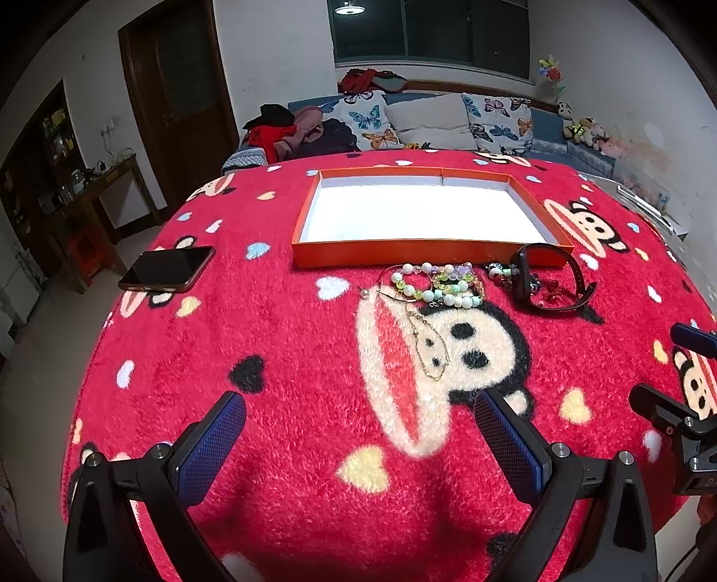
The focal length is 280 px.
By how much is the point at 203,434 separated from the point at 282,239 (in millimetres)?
271

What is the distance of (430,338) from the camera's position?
20.5 centimetres

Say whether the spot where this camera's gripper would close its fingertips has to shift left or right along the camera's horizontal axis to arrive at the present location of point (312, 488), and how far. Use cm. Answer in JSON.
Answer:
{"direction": "left", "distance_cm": 2.8}

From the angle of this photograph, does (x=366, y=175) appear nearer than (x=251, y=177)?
Yes

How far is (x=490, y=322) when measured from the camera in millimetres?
211

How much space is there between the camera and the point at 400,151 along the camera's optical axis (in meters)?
0.507

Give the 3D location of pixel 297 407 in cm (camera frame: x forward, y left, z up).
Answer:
(17.7, 4.2, -6.6)

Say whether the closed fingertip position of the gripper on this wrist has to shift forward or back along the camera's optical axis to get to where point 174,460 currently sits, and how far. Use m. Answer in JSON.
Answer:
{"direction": "back", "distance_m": 0.072}

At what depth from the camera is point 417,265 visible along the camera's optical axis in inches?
10.34

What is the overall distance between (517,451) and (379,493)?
0.100 metres

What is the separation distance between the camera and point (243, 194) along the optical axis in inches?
16.92

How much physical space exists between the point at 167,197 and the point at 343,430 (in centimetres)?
268.0

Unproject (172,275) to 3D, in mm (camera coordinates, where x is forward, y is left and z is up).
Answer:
(282, 229, 44)

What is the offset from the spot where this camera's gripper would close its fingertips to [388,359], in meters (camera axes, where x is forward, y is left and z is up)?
(0.066, -0.021, 0.000)

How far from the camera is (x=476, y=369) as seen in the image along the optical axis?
0.184 meters

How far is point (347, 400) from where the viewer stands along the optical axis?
0.178 meters

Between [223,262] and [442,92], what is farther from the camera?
[442,92]

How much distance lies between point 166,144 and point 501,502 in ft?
9.244

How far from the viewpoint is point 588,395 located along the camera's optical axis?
154 millimetres

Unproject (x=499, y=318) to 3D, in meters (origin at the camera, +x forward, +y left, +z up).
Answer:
(0.212, -0.119, -0.006)

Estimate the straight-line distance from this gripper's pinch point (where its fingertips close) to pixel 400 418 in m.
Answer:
0.057

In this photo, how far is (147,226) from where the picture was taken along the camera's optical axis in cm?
204.4

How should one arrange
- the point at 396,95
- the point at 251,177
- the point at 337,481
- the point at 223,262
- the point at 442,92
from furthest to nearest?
1. the point at 442,92
2. the point at 396,95
3. the point at 251,177
4. the point at 223,262
5. the point at 337,481

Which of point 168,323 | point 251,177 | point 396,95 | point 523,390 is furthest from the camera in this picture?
point 396,95

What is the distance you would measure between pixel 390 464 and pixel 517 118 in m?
2.274

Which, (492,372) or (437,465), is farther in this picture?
(492,372)

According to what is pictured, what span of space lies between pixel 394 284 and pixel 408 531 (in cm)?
19.8
